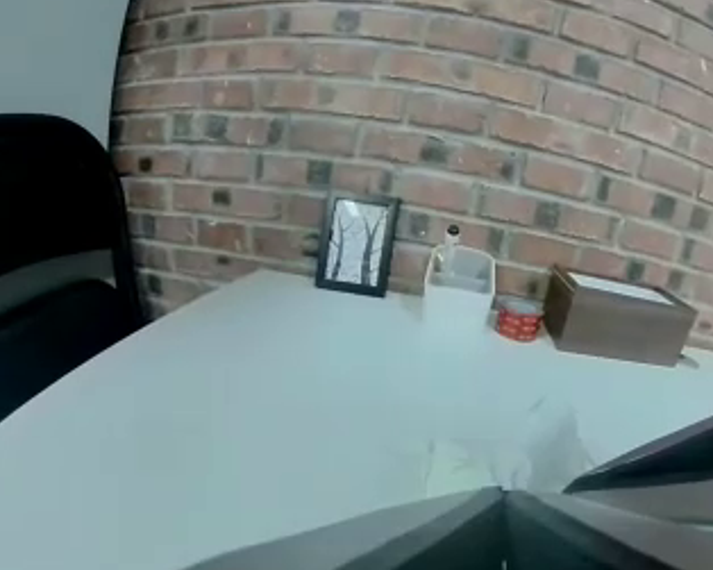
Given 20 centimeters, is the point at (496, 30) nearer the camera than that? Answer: No.
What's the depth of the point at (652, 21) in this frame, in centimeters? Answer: 32 centimeters.
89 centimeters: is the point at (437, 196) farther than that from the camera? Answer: No.
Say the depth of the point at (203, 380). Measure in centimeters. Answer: 33 centimeters.
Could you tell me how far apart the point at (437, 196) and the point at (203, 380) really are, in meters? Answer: 0.39 meters.
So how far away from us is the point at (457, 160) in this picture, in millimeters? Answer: 488 millimeters.
